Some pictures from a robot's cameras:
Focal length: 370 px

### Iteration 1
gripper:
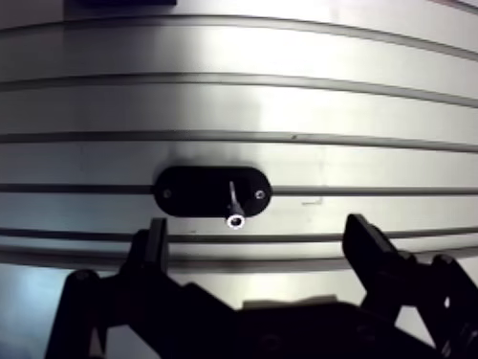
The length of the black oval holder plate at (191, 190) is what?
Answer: 104mm.
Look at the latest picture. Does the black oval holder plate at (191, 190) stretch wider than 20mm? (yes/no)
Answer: Yes.

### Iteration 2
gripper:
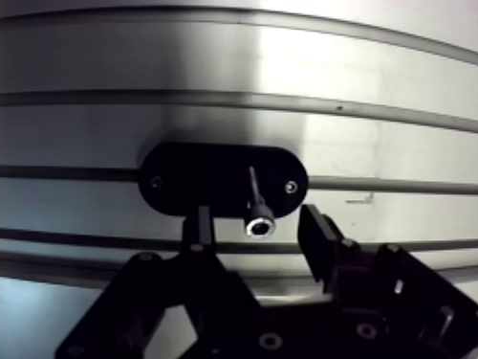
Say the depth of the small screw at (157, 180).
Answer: 218mm.
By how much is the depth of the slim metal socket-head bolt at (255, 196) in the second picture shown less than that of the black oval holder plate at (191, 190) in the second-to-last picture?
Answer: 123mm.
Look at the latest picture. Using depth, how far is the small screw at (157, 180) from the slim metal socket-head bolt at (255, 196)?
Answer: 60mm.
